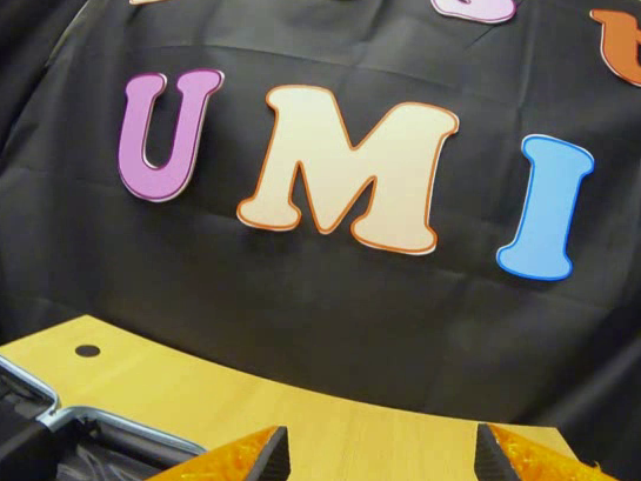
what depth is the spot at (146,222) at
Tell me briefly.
Looks like 28.2 inches.
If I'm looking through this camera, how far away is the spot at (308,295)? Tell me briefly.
I'd estimate 26.8 inches.
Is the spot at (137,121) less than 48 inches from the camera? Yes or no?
yes
